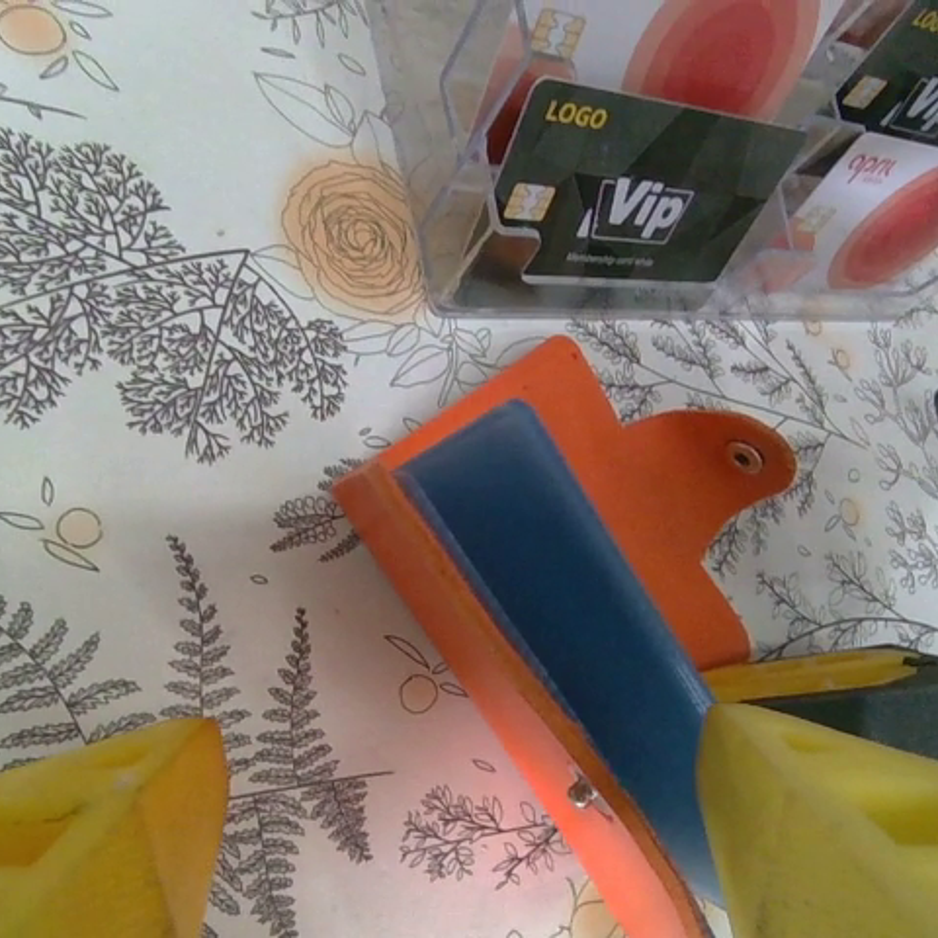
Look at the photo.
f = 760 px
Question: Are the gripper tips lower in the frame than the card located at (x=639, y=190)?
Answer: Yes.

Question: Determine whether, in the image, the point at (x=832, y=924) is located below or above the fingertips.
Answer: Below.

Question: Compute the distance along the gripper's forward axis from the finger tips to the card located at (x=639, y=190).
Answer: 4.8 in.

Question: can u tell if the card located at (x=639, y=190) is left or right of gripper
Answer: Right.

